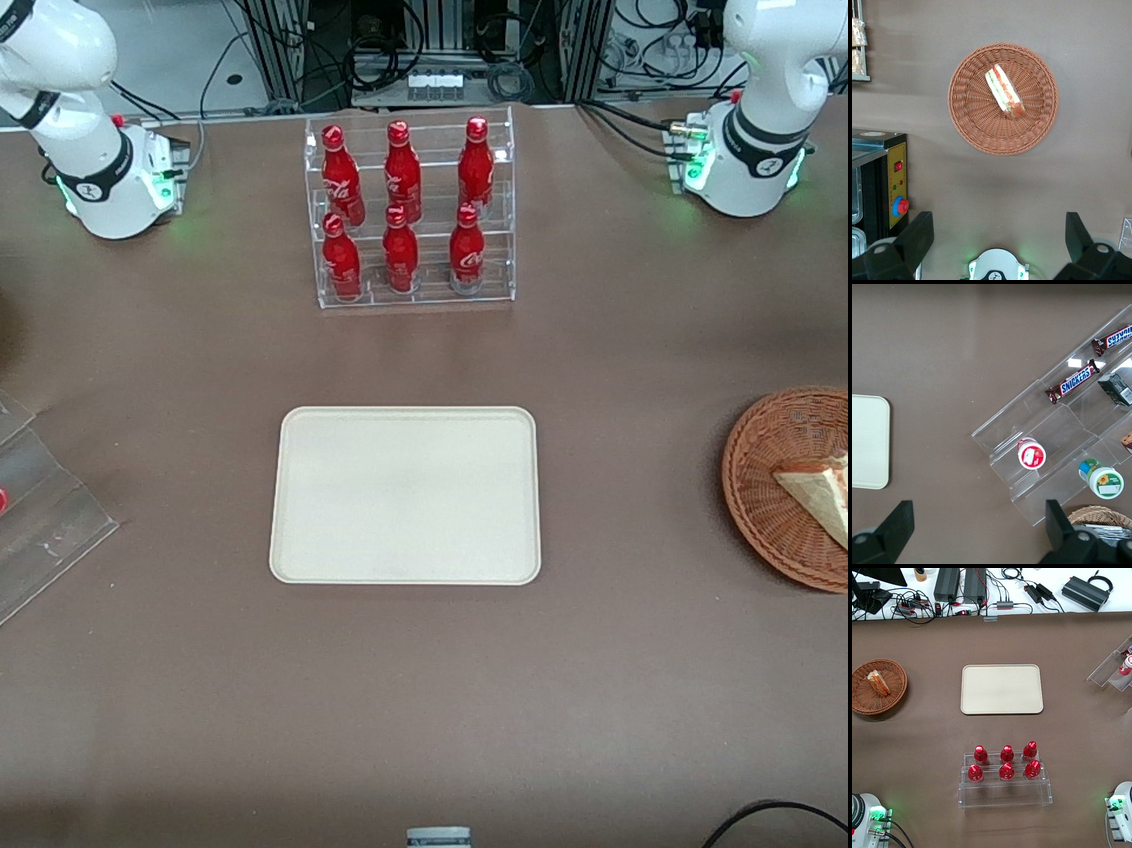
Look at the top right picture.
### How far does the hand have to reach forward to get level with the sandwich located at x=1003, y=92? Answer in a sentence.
Along where the gripper points, the separation between its tips and the sandwich located at x=1003, y=92 is 39.7 centimeters.

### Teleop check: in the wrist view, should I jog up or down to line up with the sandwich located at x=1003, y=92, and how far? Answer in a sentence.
Looking through the wrist camera, the vertical separation between the gripper's forward line and the sandwich located at x=1003, y=92 is 10.8 centimeters up.

